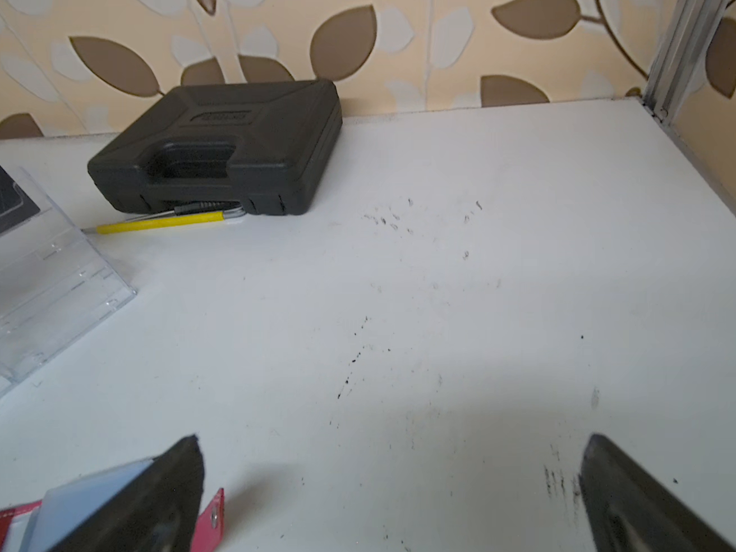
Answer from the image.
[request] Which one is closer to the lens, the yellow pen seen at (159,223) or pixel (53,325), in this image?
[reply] pixel (53,325)
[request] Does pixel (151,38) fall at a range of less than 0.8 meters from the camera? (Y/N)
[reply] Y
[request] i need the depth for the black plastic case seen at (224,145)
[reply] 39.5 centimeters
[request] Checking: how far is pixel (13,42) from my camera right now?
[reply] 52.4 centimeters
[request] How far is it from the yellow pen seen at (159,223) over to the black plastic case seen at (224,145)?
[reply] 10.9 centimeters
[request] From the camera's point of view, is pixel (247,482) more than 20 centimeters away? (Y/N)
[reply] Y
